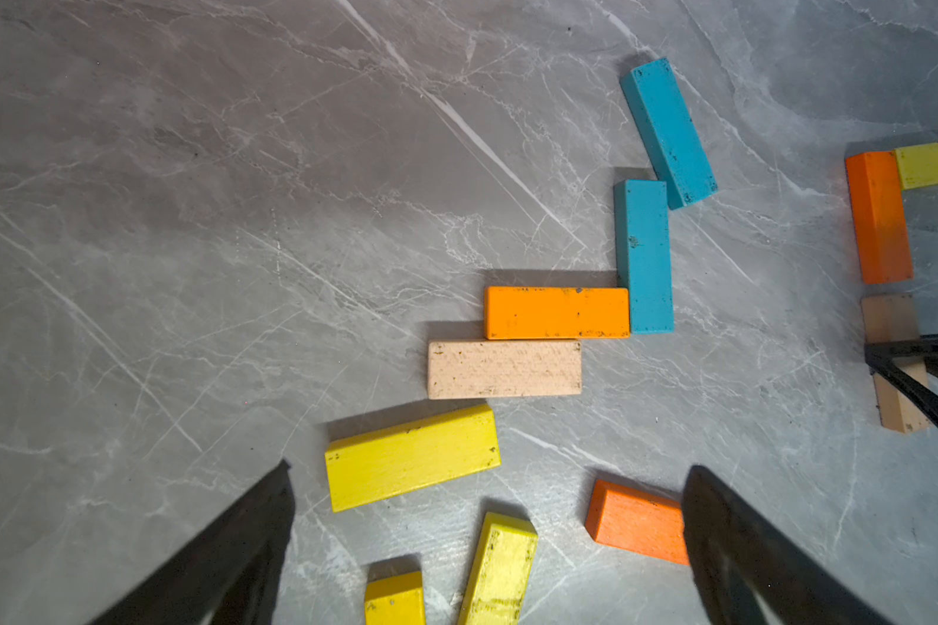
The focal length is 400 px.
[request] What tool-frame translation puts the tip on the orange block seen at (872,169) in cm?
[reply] right: 27 / up: 2 / forward: 22
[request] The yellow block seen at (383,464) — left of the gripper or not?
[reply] Yes
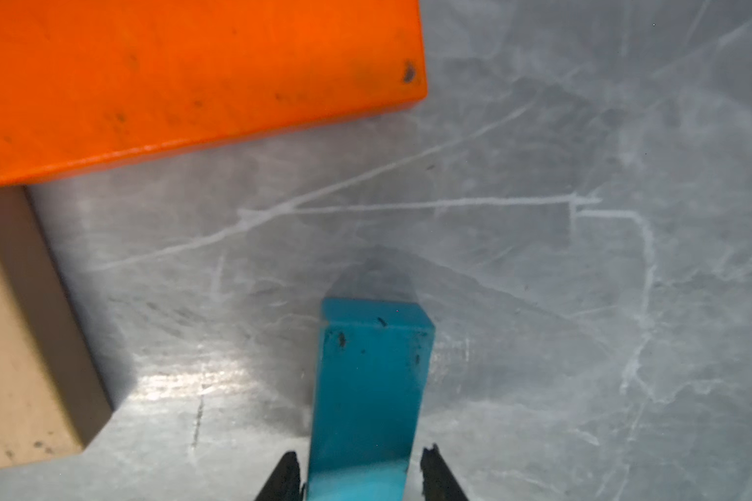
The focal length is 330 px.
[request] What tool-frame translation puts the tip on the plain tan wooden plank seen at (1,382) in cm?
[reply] left: 8 / up: 3 / back: 0
